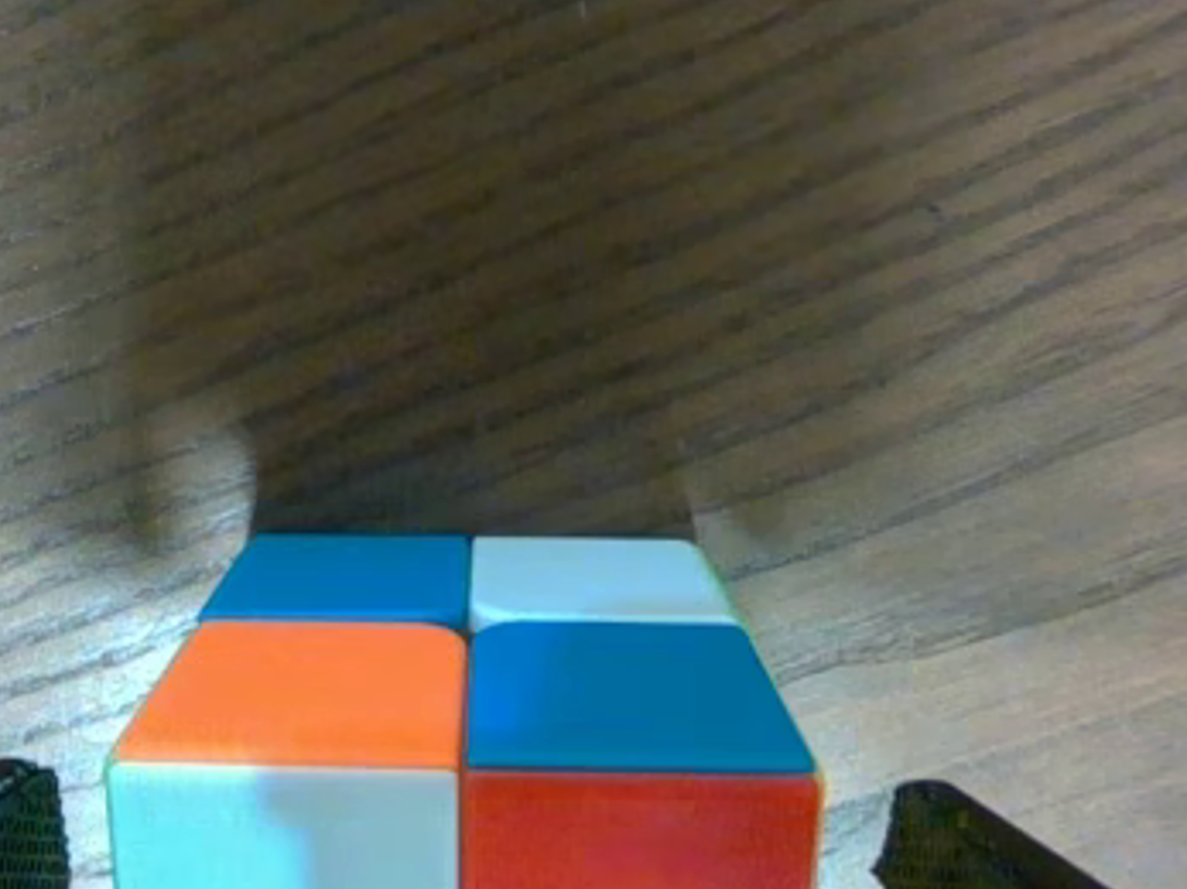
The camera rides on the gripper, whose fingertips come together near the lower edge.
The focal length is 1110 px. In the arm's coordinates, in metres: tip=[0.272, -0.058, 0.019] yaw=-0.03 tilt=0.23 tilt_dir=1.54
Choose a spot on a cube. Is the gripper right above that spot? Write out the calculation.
Cube: pixel (460, 818)
Going straight down, the gripper lands at: (463, 860)
Gap right in the picture: about 0.001 m
Gap up in the picture: about 0.015 m
Picture right, in the arm's axes = (cos(yaw), sin(yaw)) = (cos(-0.03), sin(-0.03)) = (1.000, -0.030)
Picture up, in the arm's axes = (-sin(yaw), cos(yaw)) = (0.030, 1.000)
Move = gap right * picture right + gap up * picture up = 0.001 * (1.000, -0.030) + 0.015 * (0.030, 1.000) = (0.001, 0.015) m
Target = tip + move = (0.272, -0.058) + (0.001, 0.015) = (0.273, -0.043) m
Distance to move = sqrt(0.001^2 + 0.015^2) = 0.015 m
Lined up (within 0.02 m)? 0.015 < 0.02, so yes
